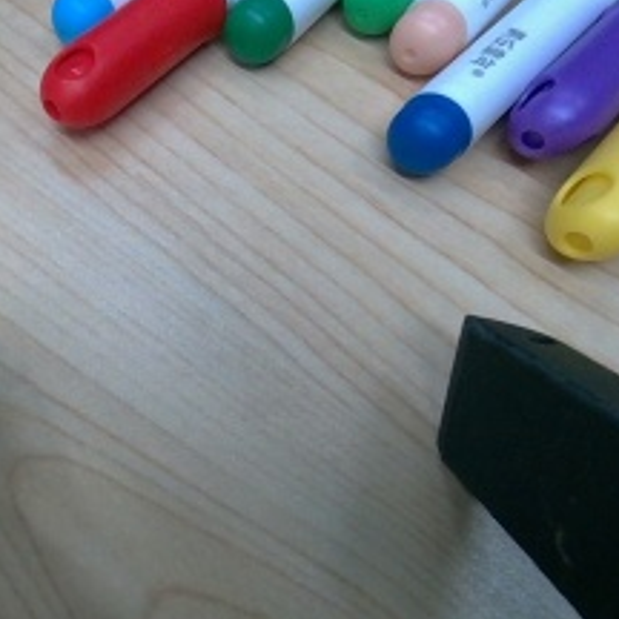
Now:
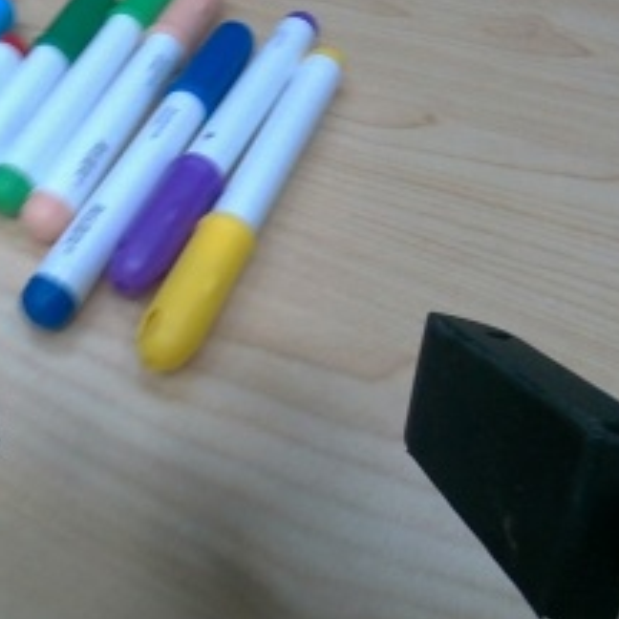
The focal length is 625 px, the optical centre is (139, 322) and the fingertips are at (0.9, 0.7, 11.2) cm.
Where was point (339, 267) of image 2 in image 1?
out of view
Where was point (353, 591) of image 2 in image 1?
out of view
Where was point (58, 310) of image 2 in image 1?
[444, 148]
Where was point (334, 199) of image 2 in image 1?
out of view
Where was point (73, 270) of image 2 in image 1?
[475, 100]
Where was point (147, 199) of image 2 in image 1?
[583, 35]
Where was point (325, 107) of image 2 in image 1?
out of view
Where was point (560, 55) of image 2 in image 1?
out of view
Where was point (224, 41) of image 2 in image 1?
out of view
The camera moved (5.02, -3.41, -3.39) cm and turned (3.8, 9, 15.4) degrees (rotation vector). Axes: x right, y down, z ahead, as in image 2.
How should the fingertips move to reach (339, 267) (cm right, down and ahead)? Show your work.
Match in image 1: out of view, so can't triangulate
Depth by eye ≈ 18.1 cm
Right of the camera = (x − centre x) × depth ÷ focal length = (339 − 139) × 18.1 ÷ 625 = 5.8 cm
Down from the camera = (y − centre y) × depth ÷ focal length = (267 − 322) × 18.1 ÷ 625 = -1.6 cm
Offset = (right, down, depth) − fingertips = (5.8, -1.6, 18.1) − (0.9, 0.7, 11.2) = (4.9, -2.3, 6.9) cm
Between the fingers? no
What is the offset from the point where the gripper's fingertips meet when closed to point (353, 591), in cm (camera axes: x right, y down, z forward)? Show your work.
Match in image 1: out of view, so can't triangulate
Depth by eye ≈ 13.5 cm
Right of the camera = (x − centre x) × depth ÷ focal length = (353 − 139) × 13.5 ÷ 625 = 4.6 cm
Down from the camera = (y − centre y) × depth ÷ focal length = (591 − 322) × 13.5 ÷ 625 = 5.8 cm
Offset = (right, down, depth) − fingertips = (4.6, 5.8, 13.5) − (0.9, 0.7, 11.2) = (3.7, 5.1, 2.3) cm
Between the fingers? no
